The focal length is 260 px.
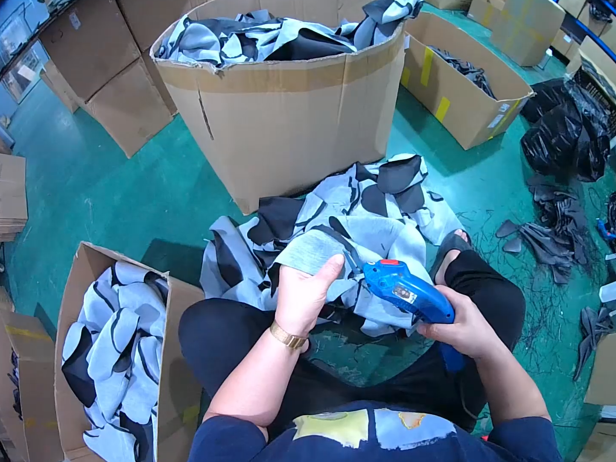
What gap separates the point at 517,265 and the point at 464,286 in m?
0.550

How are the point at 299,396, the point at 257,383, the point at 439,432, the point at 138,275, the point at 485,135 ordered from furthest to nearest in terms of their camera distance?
the point at 485,135 > the point at 138,275 > the point at 299,396 > the point at 257,383 > the point at 439,432

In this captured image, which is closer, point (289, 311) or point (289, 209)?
point (289, 311)

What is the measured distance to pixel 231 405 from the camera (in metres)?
0.289

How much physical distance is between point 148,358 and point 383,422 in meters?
0.594

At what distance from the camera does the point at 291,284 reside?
31.5 centimetres

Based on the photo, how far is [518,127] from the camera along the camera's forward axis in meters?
0.996

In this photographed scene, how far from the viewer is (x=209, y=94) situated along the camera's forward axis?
0.452m

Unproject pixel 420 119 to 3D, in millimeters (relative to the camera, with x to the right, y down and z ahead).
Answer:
(493, -504, 1023)

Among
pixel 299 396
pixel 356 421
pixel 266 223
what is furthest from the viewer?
pixel 266 223

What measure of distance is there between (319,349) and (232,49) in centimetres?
90.4

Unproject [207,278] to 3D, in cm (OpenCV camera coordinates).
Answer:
(-30.4, 14.1, 73.9)

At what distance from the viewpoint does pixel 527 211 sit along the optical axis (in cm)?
84.1

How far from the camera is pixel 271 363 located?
30.0 centimetres

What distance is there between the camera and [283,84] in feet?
1.363

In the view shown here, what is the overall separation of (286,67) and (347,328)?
0.704 metres

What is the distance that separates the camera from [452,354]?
0.945 feet

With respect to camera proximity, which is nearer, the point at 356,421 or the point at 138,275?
the point at 356,421

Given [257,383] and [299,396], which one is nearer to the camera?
[257,383]

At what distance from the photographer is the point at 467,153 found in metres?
0.951

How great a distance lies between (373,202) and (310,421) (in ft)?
2.176

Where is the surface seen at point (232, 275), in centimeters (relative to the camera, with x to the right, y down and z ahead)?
(-23.1, 13.4, 76.9)

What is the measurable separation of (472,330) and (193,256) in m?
0.903
